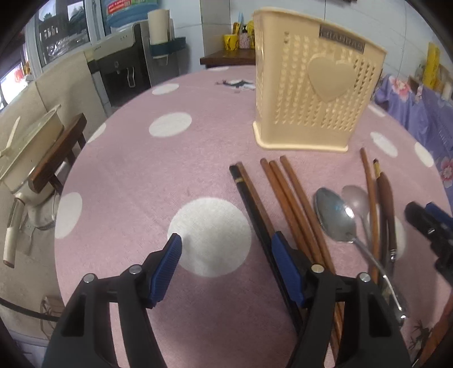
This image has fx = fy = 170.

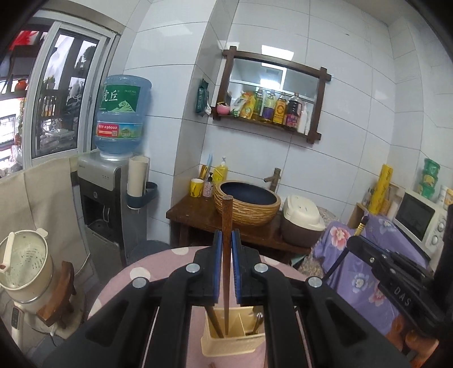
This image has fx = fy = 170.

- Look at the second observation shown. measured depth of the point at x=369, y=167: 1024 millimetres
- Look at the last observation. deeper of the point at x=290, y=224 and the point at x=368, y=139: The point at x=368, y=139
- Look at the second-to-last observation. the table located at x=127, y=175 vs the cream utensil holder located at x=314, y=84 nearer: The cream utensil holder
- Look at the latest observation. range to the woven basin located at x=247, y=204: 834 millimetres
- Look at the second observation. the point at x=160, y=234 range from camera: 1030 millimetres
